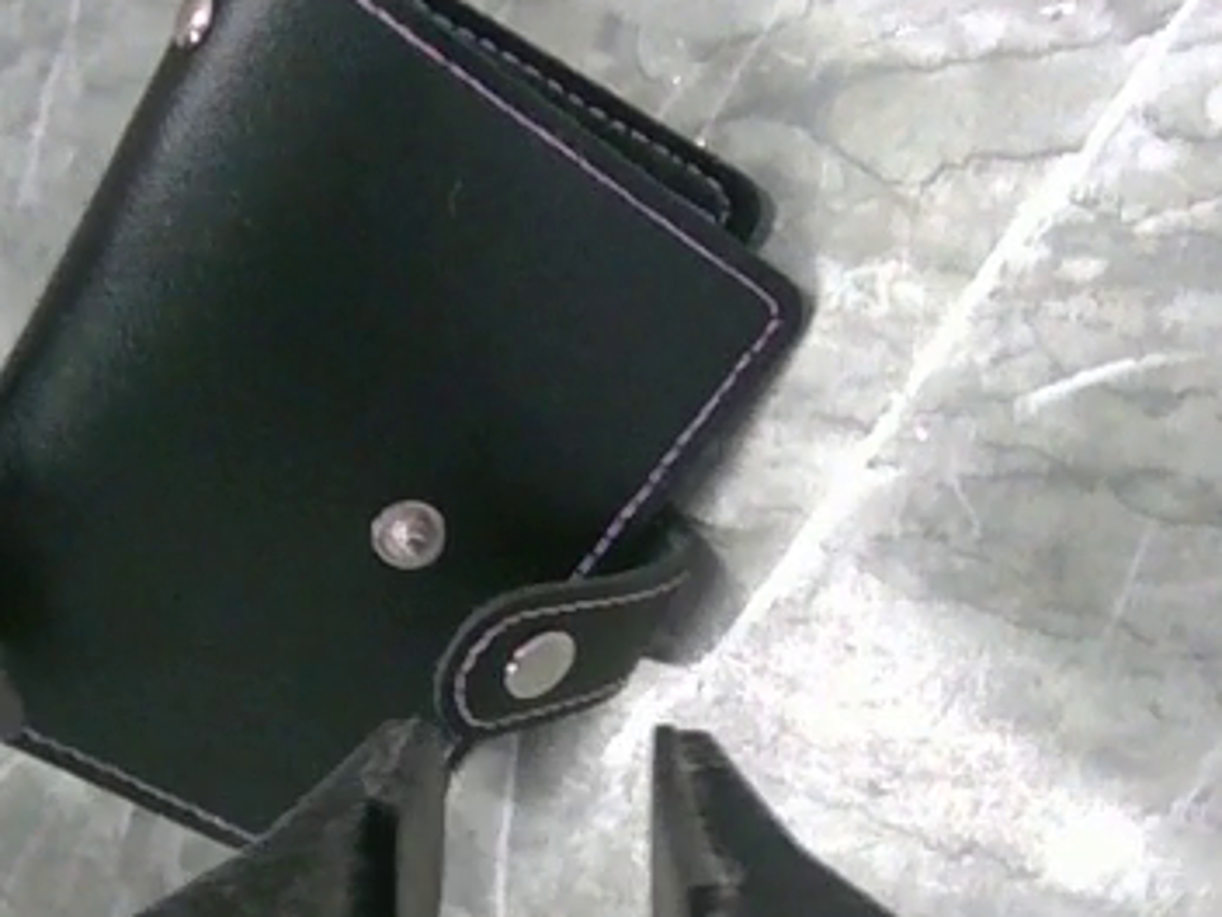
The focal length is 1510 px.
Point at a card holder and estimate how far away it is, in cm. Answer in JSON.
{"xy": [418, 317], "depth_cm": 17.3}
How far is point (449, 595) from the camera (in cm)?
18.9
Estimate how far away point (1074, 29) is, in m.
0.164
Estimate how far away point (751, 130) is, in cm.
18.7
